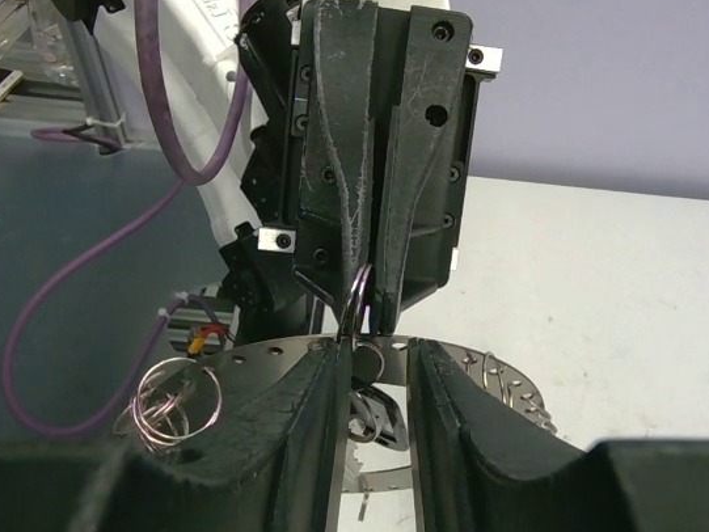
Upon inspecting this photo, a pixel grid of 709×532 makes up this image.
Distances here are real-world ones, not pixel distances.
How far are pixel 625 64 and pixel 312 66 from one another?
57.1 centimetres

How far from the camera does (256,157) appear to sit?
13.73 inches

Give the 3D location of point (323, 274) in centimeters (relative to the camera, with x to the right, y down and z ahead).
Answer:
(-1.1, 0.3, 20.1)

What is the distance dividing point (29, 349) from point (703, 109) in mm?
791

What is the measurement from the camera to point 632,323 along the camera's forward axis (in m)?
0.607

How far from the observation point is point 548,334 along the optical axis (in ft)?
1.936

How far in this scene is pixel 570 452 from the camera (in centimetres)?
7.3

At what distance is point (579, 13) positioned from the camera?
601 millimetres

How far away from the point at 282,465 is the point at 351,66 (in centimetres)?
15.2

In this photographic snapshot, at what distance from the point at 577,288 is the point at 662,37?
0.294 metres

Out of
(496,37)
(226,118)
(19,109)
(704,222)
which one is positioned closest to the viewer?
(226,118)

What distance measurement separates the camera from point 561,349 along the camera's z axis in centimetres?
57.9

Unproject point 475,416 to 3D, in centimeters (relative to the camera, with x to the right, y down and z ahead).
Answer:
(1.9, 2.4, 9.0)

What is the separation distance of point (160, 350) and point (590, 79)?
22.13 inches

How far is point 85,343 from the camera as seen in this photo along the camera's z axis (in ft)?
1.826

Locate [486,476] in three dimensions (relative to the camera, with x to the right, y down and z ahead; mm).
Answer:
(14, 23, 60)

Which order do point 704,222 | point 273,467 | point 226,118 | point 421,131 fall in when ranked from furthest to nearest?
point 704,222, point 226,118, point 421,131, point 273,467

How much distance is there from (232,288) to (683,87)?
570 millimetres

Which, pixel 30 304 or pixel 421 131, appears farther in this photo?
pixel 30 304

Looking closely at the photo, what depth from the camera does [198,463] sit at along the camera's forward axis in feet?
0.230

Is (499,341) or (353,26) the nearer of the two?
(353,26)

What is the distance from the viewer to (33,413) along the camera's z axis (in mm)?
508

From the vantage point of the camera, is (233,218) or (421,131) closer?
(421,131)
